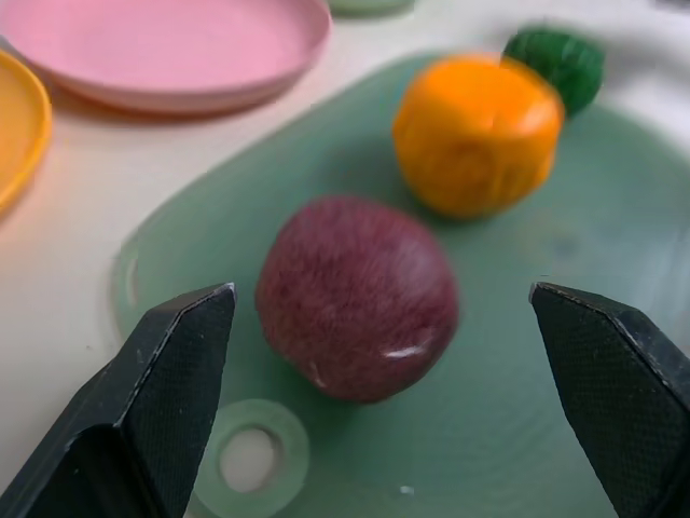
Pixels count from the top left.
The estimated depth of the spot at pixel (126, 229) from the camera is 18.1 cm.
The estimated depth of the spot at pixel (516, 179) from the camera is 17.5 cm.
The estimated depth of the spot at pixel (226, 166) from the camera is 21.0 cm.
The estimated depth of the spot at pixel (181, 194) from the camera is 19.4 cm.
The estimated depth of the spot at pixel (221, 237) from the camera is 18.0 cm.
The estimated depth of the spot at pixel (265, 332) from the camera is 12.1 cm.
